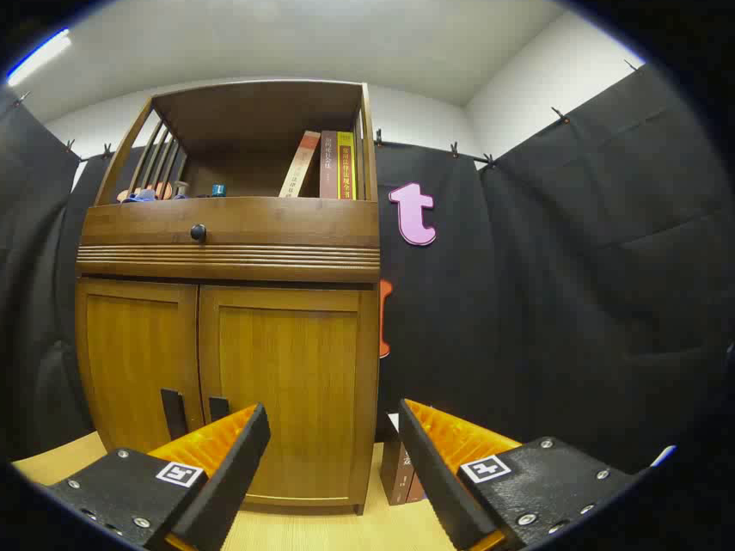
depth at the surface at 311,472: 14.1 in
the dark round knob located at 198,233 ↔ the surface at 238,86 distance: 20.8 in
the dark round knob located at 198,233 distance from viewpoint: 14.0 in
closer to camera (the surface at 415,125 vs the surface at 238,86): The surface at 238,86
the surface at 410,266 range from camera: 41.5 in
